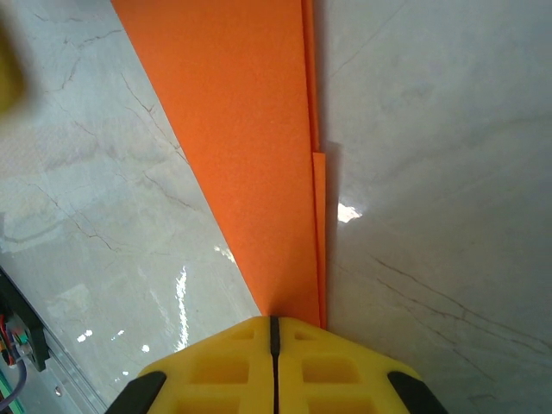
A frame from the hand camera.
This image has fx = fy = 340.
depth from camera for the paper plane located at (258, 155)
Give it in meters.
0.076
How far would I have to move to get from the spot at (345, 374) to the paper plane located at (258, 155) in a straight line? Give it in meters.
0.050
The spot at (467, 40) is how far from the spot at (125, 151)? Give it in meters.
0.104
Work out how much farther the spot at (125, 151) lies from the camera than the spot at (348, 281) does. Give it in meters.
0.041
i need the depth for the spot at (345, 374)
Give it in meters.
0.069
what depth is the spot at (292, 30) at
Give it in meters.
0.062
